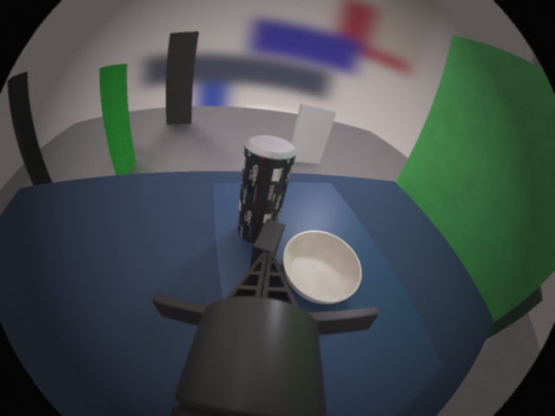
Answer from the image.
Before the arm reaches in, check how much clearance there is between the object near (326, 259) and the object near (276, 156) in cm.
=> 3 centimeters
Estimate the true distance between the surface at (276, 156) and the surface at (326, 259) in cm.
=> 16 centimeters
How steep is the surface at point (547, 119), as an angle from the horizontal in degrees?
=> 90 degrees
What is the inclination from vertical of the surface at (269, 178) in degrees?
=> 0 degrees
